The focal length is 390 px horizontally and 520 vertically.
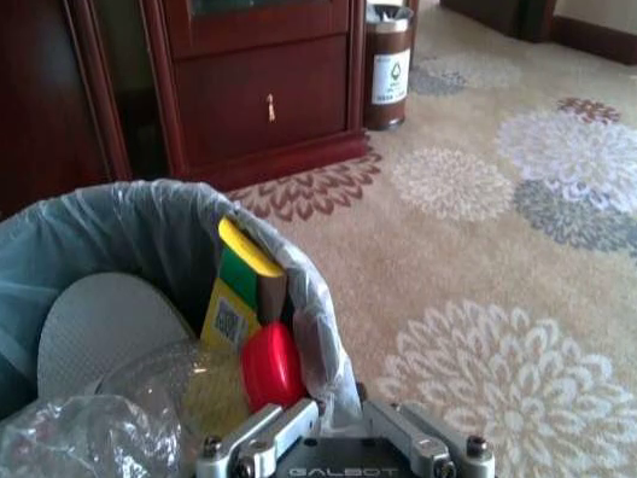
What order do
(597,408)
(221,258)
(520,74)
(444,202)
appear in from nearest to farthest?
1. (221,258)
2. (597,408)
3. (444,202)
4. (520,74)

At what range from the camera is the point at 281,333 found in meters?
0.183

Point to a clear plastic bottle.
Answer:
(210,385)

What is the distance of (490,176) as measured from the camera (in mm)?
1156

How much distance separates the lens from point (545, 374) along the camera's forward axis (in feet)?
2.231

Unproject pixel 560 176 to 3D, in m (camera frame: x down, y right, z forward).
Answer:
(-0.133, 0.699, 1.154)

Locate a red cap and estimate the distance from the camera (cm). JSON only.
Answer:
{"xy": [274, 365], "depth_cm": 17.6}

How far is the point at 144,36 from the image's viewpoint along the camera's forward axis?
3.020ft

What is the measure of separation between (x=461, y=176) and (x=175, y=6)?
82.4 centimetres

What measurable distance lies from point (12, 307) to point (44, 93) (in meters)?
0.675

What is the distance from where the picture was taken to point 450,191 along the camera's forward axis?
3.612 feet

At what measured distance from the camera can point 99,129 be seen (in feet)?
2.650

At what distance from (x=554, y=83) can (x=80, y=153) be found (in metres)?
1.764

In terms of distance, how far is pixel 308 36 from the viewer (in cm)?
105.1

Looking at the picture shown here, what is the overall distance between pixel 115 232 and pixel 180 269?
0.040 metres

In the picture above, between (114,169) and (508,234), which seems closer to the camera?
(114,169)

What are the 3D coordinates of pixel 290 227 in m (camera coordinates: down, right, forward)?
(-0.021, -0.071, 0.981)

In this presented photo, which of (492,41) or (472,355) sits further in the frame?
(492,41)

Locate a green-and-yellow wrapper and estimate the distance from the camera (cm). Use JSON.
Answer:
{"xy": [238, 292], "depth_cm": 20.3}

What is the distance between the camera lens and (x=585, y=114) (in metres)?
1.470
